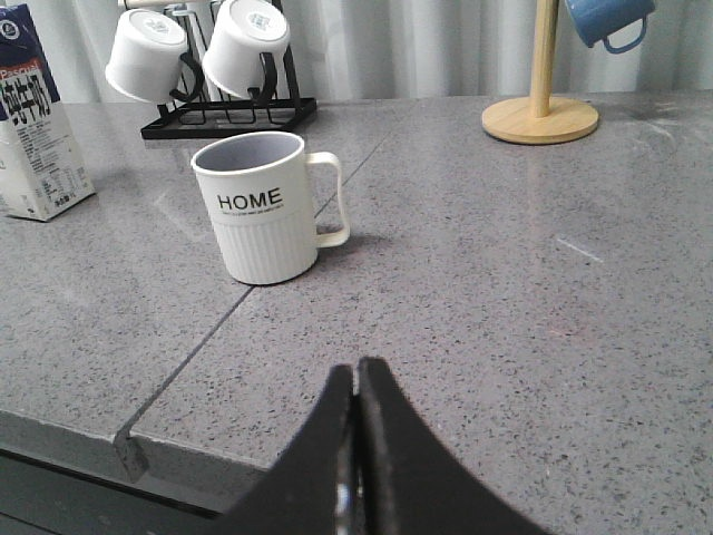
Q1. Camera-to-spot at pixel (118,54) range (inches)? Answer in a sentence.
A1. In this image, the depth of the spot at pixel (118,54) is roughly 27.2 inches.

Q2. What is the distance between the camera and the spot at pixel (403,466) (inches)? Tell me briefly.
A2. The spot at pixel (403,466) sits 2.9 inches from the camera.

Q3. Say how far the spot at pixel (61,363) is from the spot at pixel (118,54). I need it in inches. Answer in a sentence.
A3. The spot at pixel (61,363) and the spot at pixel (118,54) sit about 18.2 inches from each other.

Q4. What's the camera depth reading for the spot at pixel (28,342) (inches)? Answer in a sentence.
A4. From the lens, the spot at pixel (28,342) is about 15.7 inches away.

